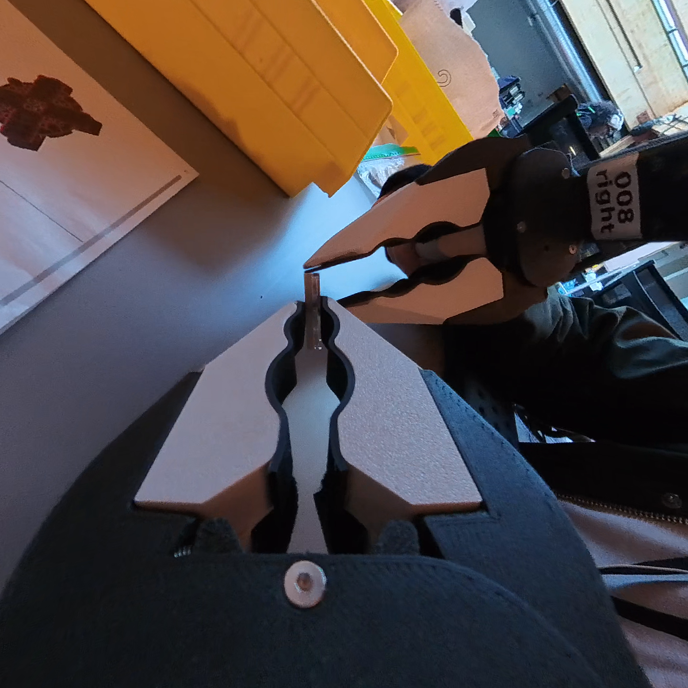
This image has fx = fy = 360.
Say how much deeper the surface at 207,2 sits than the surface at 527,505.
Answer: around 128 millimeters
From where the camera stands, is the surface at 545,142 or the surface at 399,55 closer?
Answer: the surface at 399,55
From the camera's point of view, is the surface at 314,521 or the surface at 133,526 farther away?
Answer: the surface at 314,521
